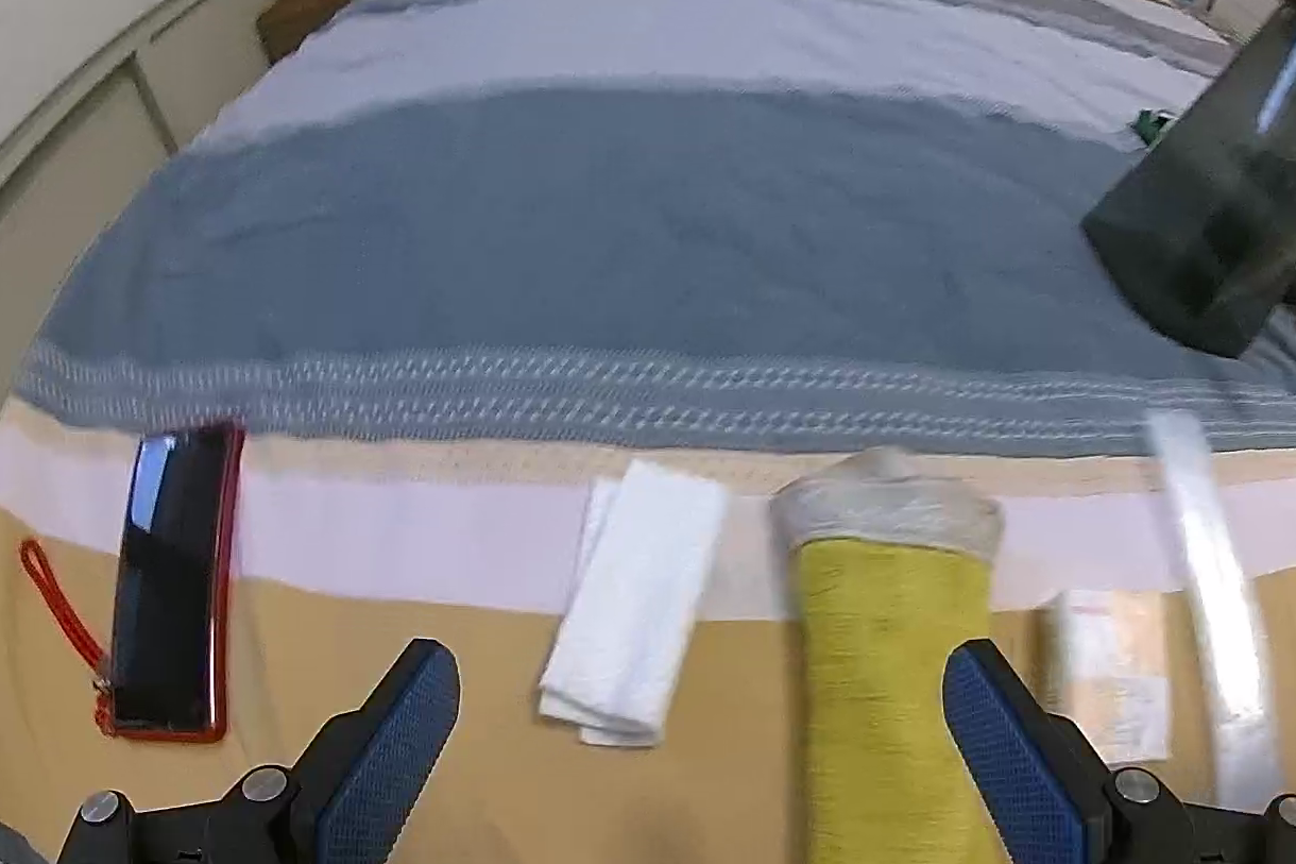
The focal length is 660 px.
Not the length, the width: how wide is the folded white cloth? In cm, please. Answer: 4.7 cm.
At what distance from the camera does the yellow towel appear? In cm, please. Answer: 18.3 cm.
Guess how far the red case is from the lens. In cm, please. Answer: 21.9 cm.
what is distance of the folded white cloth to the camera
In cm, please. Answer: 22.9 cm.
